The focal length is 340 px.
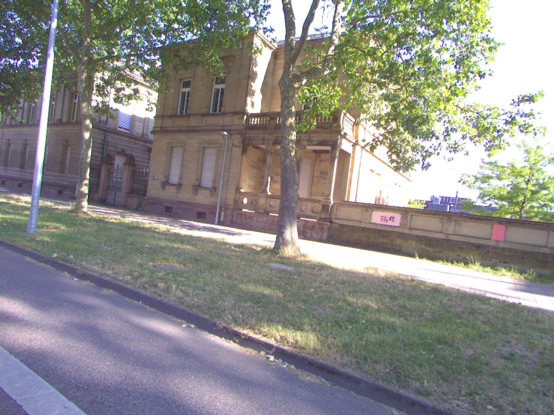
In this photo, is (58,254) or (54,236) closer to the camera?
(58,254)

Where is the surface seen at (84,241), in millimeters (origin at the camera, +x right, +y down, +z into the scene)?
(-4534, 784, 8112)

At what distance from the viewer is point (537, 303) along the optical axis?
22.6 feet

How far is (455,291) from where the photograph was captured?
23.1 ft

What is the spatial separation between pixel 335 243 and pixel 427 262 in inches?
149

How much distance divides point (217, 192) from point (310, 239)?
585 centimetres

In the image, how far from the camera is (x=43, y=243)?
7.73m

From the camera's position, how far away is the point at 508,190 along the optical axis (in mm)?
15690

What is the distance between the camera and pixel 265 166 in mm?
18670

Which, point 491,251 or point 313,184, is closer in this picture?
point 491,251

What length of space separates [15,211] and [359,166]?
14.3 metres

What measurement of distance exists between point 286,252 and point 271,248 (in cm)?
79

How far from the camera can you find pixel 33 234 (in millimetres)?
8453

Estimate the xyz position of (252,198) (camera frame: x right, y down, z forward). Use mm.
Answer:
(-1178, -430, 16691)

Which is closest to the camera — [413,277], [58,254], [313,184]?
[58,254]

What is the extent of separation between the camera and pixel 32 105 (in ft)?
100

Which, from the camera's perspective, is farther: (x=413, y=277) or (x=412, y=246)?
(x=412, y=246)

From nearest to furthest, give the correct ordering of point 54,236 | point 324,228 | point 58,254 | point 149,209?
point 58,254 → point 54,236 → point 324,228 → point 149,209

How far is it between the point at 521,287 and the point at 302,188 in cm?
1066

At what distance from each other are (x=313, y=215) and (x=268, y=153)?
12.4ft

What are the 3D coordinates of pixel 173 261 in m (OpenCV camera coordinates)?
(-2.18, 1.10, 7.22)

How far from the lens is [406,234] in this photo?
1282cm

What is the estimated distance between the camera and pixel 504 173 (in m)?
16.2
